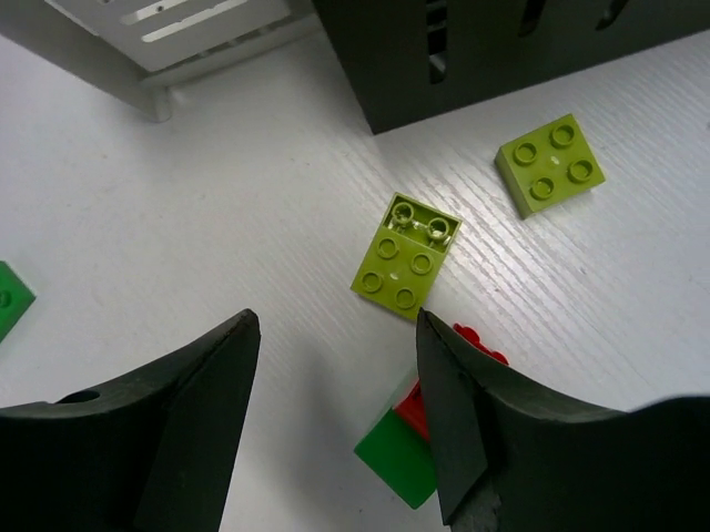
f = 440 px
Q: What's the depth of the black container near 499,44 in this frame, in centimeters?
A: Approx. 15.3 cm.
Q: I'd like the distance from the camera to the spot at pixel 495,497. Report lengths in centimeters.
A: Approx. 6.9 cm.
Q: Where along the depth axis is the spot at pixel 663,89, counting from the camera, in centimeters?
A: Approx. 18.7 cm.
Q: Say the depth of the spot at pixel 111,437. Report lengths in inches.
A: Approx. 2.4 in.
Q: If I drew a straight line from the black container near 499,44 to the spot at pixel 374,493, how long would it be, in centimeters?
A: Approx. 19.9 cm.
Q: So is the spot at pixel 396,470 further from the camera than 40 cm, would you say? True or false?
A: False.
